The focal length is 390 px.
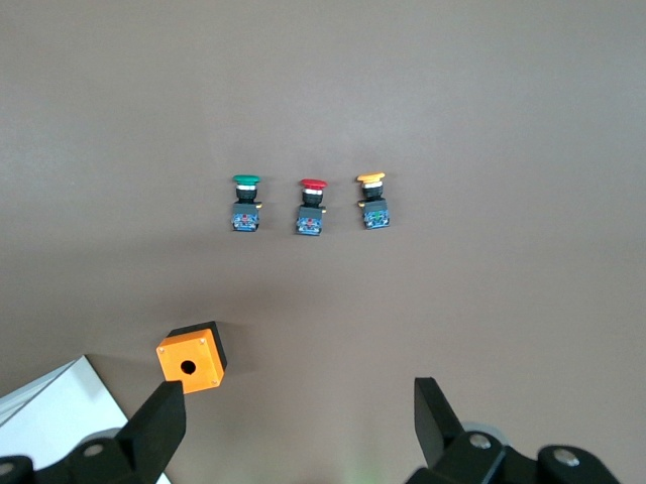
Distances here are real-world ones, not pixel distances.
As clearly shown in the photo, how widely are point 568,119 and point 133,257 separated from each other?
2.215ft

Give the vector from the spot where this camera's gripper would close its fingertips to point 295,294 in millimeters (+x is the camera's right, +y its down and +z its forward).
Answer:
(-36, 19, 438)

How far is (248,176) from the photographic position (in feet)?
1.783

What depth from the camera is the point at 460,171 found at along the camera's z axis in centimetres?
57.7

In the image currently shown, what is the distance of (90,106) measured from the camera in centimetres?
53.9

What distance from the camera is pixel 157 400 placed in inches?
5.08

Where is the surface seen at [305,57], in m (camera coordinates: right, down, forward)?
(-0.028, -0.257, 0.539)

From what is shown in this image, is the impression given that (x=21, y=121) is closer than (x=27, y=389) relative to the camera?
Yes

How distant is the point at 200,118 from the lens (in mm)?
549

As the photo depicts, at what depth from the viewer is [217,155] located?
559 mm

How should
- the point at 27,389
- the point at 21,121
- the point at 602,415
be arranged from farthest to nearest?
the point at 602,415 > the point at 27,389 > the point at 21,121

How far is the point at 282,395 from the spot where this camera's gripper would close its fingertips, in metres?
0.507

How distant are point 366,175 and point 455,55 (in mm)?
210

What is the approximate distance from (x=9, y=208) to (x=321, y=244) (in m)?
0.454

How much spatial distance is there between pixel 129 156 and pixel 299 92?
0.258 meters

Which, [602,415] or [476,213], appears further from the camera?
[602,415]

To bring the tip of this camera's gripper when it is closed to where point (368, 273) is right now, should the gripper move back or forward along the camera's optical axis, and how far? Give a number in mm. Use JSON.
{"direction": "forward", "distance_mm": 437}

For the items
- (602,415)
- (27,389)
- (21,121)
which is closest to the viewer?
(21,121)

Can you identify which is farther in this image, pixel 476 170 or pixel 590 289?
pixel 590 289

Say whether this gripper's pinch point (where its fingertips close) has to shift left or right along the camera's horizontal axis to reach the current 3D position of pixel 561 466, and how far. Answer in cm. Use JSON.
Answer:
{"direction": "right", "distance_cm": 6.7}

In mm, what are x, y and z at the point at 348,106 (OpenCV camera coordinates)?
(33, -195, 553)

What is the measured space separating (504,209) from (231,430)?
1.834 ft

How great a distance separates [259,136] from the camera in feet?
1.826

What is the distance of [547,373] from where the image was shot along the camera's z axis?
645 millimetres

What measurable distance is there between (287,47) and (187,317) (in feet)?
1.380

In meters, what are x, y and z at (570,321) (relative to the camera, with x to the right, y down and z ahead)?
(0.399, 0.126, 0.629)

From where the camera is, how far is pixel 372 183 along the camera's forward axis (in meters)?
0.550
